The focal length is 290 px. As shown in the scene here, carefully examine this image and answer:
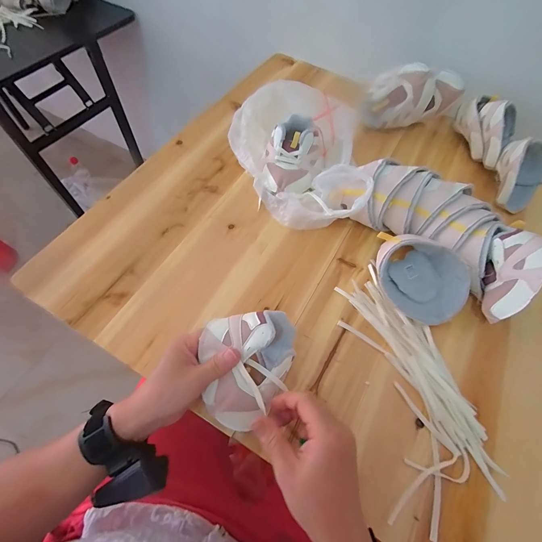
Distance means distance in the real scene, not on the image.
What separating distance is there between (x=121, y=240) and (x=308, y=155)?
0.33 metres

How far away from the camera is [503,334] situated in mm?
417

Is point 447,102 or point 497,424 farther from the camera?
point 447,102

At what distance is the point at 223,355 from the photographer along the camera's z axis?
1.001 feet

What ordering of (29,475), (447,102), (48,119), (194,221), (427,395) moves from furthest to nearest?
1. (48,119)
2. (447,102)
3. (194,221)
4. (427,395)
5. (29,475)

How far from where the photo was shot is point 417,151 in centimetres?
61.5

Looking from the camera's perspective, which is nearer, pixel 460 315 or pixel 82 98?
pixel 460 315

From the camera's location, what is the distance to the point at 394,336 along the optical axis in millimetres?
398

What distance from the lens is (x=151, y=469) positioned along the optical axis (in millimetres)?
285

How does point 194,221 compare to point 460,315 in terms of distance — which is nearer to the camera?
point 460,315

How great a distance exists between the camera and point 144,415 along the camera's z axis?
0.932 feet

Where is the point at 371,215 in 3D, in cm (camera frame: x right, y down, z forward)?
(15.5, -8.5, 45.5)

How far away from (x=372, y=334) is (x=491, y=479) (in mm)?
195

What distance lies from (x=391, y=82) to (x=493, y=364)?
539 millimetres

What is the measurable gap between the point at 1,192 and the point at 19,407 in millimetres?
1022

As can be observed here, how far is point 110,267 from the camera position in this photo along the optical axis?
1.456ft

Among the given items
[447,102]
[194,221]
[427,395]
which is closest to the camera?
[427,395]

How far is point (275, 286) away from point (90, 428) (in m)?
0.27

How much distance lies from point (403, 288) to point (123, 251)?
1.396 ft

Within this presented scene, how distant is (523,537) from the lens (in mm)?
311

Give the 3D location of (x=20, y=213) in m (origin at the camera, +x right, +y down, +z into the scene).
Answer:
(-1.253, -0.287, 1.474)

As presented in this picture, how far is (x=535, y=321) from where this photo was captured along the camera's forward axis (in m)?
0.43

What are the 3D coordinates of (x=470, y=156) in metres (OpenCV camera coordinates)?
(0.408, -0.233, 0.602)
